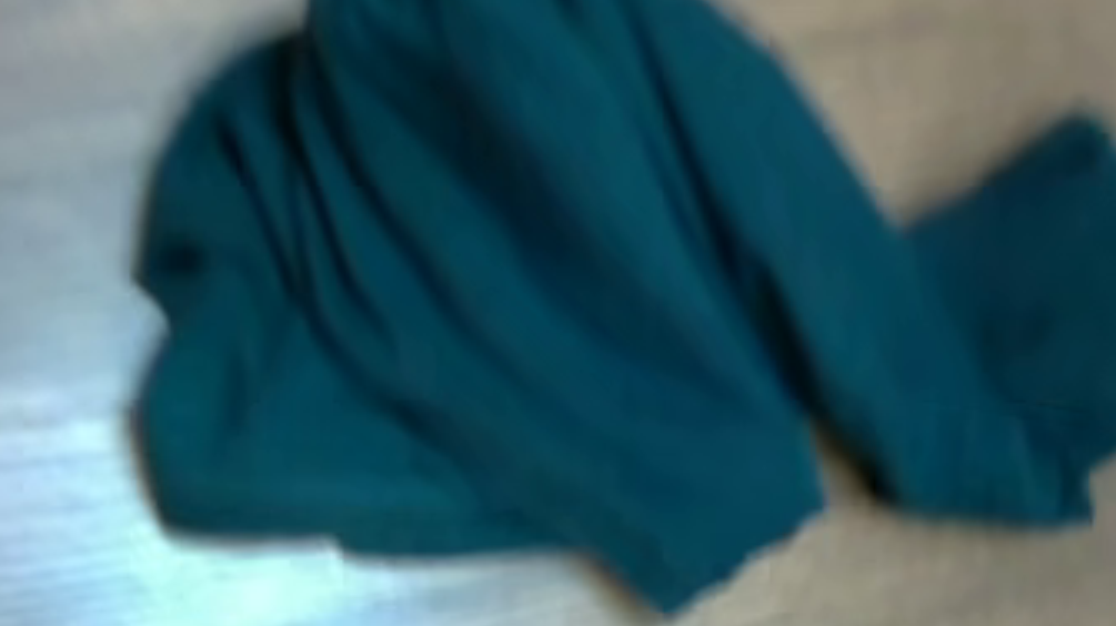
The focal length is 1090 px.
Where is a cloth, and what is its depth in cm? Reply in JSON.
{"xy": [524, 264], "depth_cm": 31.0}
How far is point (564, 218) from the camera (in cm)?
29.9
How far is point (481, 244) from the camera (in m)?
0.307
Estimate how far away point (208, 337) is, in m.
0.283
